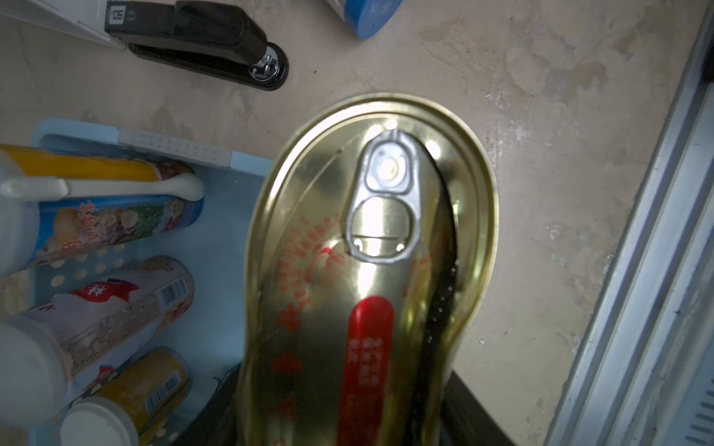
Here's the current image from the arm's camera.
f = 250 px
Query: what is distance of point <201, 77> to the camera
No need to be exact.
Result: Seen from the camera, point <201, 77> lies at a depth of 23 cm.
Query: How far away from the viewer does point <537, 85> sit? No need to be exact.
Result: The z-distance from the camera to point <537, 85> is 21 cm.
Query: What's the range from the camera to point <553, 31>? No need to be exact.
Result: Point <553, 31> sits 20 cm from the camera.
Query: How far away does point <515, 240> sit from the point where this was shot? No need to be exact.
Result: The z-distance from the camera to point <515, 240> is 23 cm.
